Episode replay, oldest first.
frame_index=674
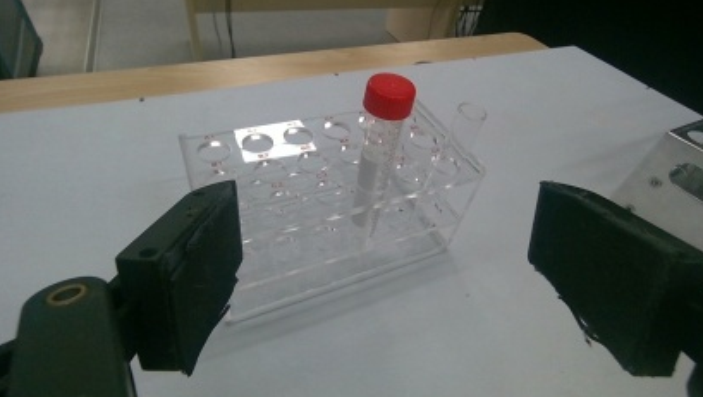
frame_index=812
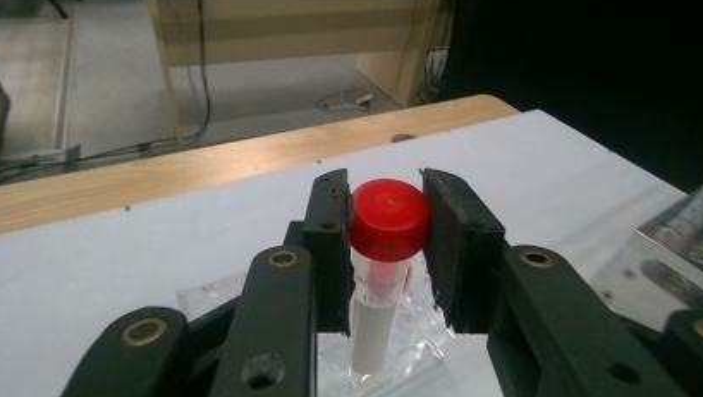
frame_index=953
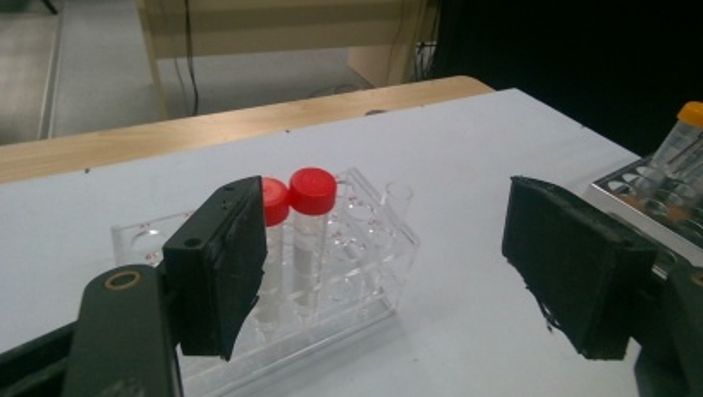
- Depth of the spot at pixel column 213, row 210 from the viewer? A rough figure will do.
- 8 cm
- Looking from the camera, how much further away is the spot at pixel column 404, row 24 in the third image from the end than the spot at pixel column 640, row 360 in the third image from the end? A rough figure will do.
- 200 cm
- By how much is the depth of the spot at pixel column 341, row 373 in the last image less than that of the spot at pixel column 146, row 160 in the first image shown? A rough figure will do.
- 6 cm
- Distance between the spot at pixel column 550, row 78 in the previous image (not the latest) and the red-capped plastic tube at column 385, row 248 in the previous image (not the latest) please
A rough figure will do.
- 124 cm
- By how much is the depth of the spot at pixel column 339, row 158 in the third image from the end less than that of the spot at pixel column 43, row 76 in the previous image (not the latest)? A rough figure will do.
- 169 cm
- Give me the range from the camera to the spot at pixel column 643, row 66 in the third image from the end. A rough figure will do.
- 93 cm
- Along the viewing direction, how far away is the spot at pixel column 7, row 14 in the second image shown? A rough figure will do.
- 248 cm
